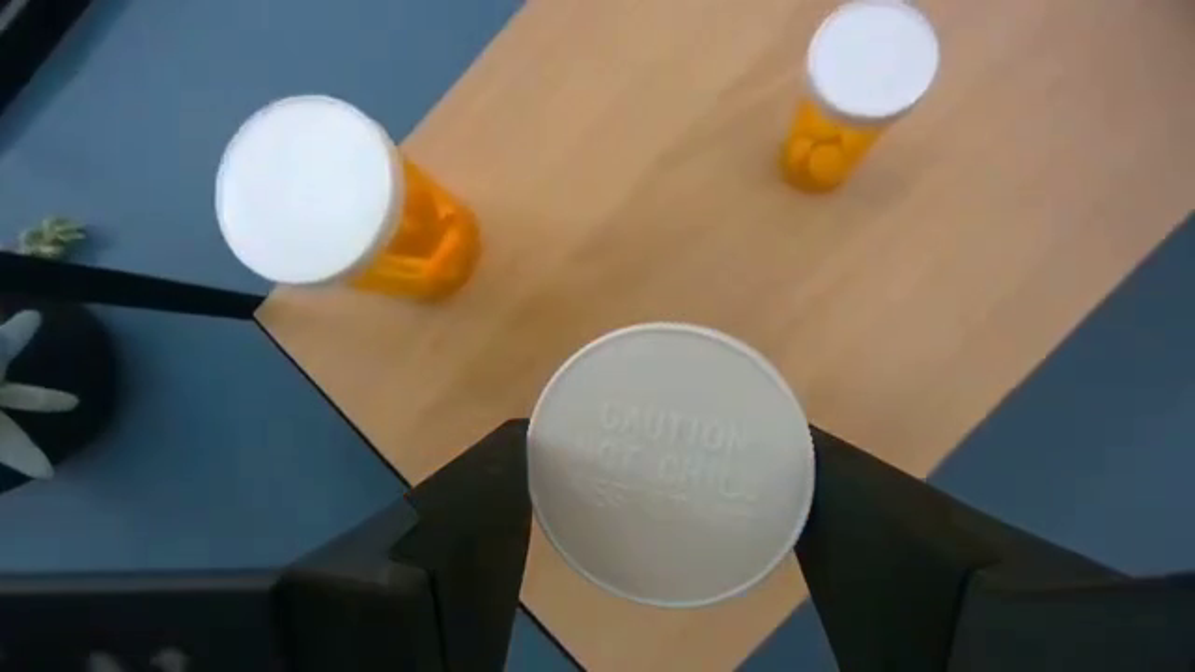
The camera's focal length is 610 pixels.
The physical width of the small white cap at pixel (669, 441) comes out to 0.042 m.
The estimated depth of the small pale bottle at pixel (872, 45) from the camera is 0.128 m.
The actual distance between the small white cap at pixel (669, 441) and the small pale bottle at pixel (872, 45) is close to 0.100 m.
